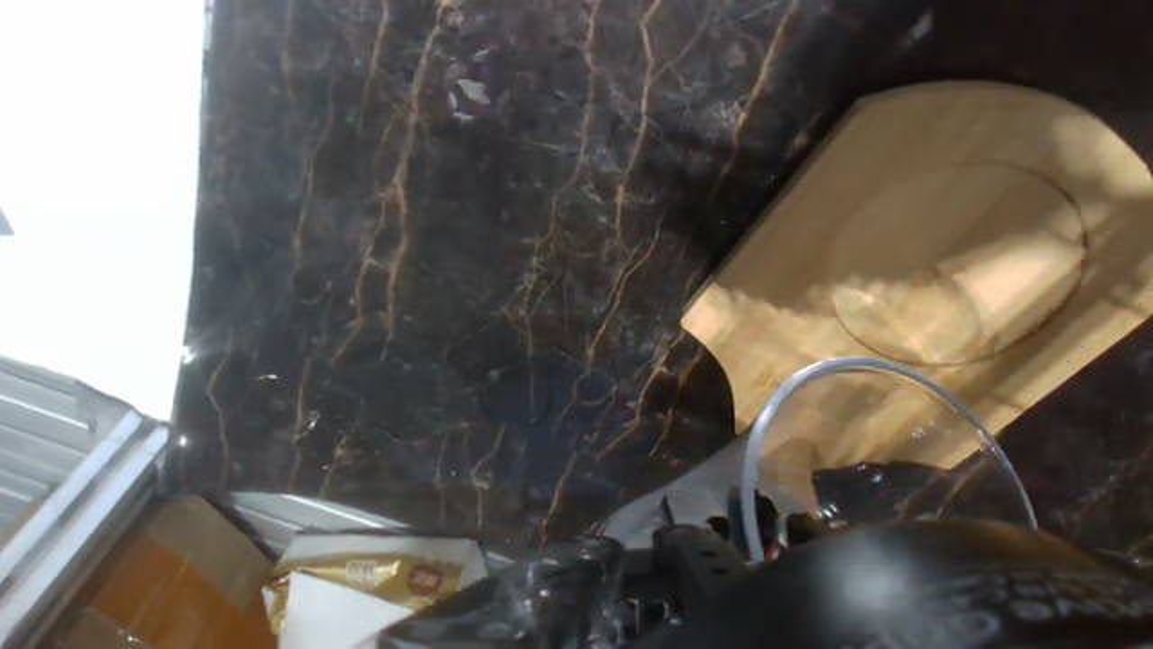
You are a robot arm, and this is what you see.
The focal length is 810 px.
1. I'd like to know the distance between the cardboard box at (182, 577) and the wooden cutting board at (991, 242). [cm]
around 44.5 centimetres
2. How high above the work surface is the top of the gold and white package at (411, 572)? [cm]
around 4.4 centimetres
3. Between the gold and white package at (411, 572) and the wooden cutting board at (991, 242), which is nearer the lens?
the wooden cutting board
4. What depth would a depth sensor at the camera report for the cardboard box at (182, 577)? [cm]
around 45.9 centimetres
